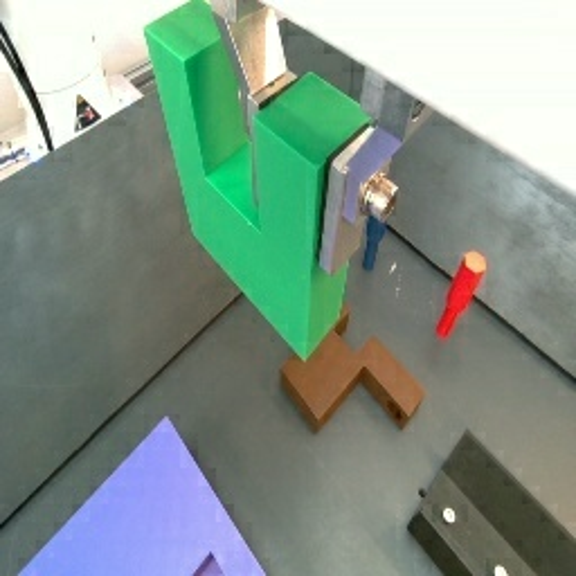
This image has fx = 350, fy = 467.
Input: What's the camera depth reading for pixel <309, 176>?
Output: It's roughly 126 mm from the lens.
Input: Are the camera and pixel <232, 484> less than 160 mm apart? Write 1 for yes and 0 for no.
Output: 0
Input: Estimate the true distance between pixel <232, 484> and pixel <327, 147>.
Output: The distance is about 302 mm.
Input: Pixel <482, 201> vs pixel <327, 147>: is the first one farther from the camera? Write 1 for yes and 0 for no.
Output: 1
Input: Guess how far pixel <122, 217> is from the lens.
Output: Somewhere near 383 mm.
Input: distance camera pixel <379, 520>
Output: Close to 337 mm.
